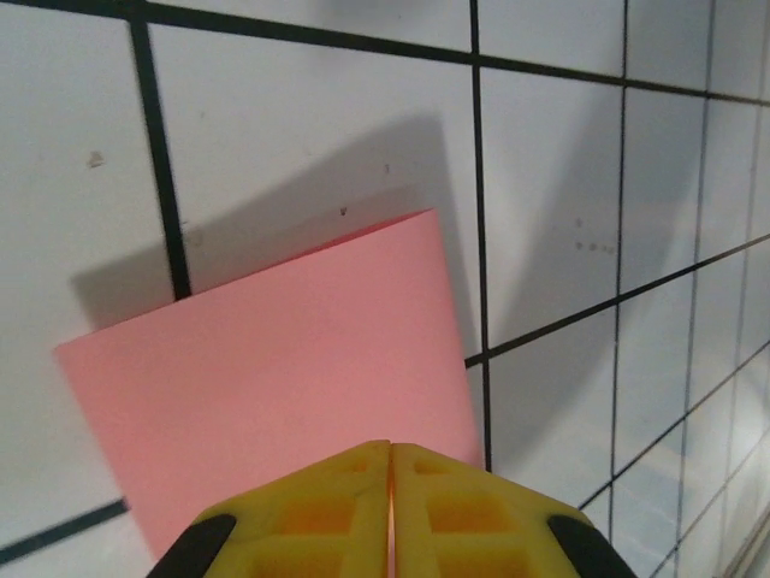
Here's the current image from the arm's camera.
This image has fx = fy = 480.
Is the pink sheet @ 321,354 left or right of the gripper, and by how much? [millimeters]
Left: 17 millimeters
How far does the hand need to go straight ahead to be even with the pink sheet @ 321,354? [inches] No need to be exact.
Roughly 1 inch
